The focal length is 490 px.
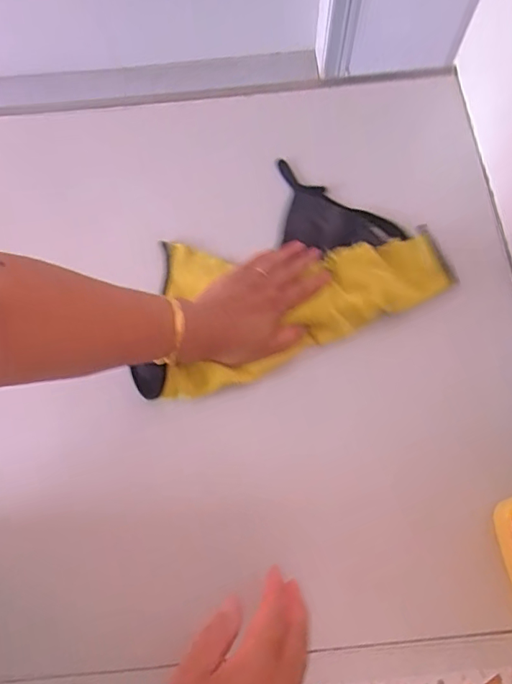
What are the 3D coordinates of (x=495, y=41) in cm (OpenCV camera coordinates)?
(30.1, -37.8, 62.2)

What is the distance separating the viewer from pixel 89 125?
618mm

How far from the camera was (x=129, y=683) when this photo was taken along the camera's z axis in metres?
0.403

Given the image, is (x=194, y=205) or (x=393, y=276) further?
(x=194, y=205)

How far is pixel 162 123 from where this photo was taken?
64.2cm

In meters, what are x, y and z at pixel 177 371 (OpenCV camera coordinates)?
(-0.073, 0.028, 0.458)

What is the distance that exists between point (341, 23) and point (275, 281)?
111.9 cm

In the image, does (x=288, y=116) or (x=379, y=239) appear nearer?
(x=379, y=239)

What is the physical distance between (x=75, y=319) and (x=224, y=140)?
0.432 metres

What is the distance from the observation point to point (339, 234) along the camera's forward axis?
528 millimetres

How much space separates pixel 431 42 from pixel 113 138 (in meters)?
1.055

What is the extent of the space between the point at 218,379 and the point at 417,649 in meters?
0.286

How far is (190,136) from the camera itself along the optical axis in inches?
26.07

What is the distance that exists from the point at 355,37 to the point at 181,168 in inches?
33.52

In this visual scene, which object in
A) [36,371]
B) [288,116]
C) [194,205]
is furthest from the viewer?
[194,205]

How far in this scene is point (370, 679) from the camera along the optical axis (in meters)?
0.402

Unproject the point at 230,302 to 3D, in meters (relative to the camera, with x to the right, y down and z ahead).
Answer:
(-0.024, -0.037, 0.462)

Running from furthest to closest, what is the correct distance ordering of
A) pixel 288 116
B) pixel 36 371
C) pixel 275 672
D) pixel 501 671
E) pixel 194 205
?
pixel 194 205 → pixel 288 116 → pixel 501 671 → pixel 36 371 → pixel 275 672

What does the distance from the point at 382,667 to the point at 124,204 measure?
0.672 metres

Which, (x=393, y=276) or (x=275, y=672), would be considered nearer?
(x=275, y=672)

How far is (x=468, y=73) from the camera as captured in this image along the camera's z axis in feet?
1.986

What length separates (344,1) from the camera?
47.92 inches

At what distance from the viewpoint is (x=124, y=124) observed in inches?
24.69
